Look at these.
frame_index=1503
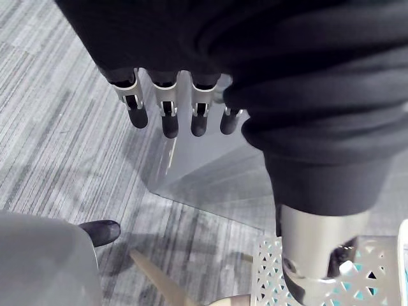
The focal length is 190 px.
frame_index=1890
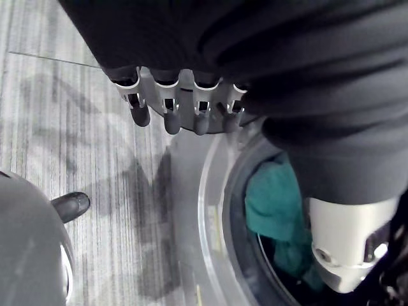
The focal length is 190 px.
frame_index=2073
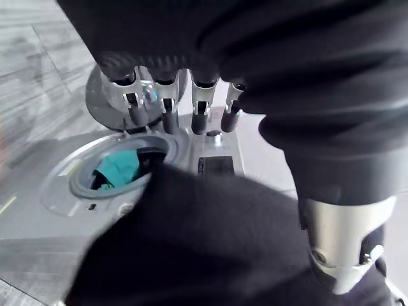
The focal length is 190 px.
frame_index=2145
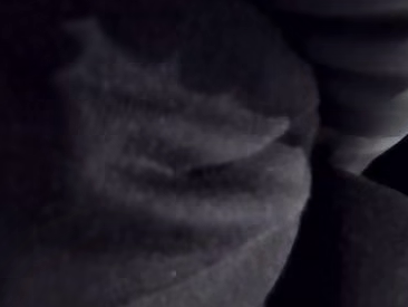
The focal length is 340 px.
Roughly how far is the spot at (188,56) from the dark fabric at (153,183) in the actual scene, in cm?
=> I get 2.5 cm.
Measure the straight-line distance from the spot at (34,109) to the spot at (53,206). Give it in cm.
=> Approximately 1.6 cm.
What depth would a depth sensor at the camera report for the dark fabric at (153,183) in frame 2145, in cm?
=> Roughly 6.2 cm.
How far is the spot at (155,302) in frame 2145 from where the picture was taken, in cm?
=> Approximately 6.4 cm.
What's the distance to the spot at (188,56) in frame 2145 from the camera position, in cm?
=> Maybe 6.2 cm.
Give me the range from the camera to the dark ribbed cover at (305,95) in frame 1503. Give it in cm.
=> 4.7 cm from the camera.
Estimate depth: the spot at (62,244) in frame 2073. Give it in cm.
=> Estimated at 37.9 cm.
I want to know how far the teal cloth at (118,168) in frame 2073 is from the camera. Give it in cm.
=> Estimated at 64.4 cm.
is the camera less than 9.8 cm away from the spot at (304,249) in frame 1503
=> yes
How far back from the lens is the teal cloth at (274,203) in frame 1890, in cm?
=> 32.3 cm or so.
